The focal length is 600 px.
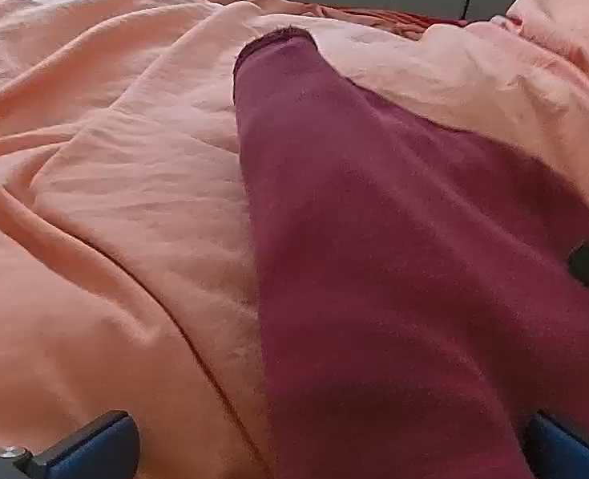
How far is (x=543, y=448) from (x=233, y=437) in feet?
0.269

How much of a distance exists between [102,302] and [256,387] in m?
0.055

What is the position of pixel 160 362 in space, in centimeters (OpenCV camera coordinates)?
(-3.8, 3.4, 16.6)

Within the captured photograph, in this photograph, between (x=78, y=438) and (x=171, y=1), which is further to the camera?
(x=171, y=1)

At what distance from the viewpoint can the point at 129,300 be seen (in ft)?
0.598

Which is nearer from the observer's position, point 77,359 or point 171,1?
point 77,359

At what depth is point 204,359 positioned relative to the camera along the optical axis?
173 millimetres

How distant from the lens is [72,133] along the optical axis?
31.5 cm

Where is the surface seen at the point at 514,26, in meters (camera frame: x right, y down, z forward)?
(0.264, -0.264, 0.666)

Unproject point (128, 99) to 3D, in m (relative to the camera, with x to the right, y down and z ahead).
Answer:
(-0.103, -0.086, 0.355)

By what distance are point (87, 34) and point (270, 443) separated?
0.380 meters

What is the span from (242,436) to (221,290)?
0.054 metres

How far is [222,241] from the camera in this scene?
0.218 m

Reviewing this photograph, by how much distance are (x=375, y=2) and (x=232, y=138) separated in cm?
166.9

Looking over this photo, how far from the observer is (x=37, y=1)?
0.484m

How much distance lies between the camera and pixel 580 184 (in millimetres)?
355

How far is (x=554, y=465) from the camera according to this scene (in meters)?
0.117

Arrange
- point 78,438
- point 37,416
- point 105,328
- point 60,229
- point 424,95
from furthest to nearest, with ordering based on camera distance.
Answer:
point 424,95 → point 60,229 → point 105,328 → point 37,416 → point 78,438

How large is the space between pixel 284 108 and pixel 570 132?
258 mm

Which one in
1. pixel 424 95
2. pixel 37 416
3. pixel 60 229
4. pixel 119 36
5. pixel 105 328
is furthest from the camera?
pixel 119 36

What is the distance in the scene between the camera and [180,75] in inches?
15.90

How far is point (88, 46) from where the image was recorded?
41.9cm

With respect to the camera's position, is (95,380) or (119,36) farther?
(119,36)
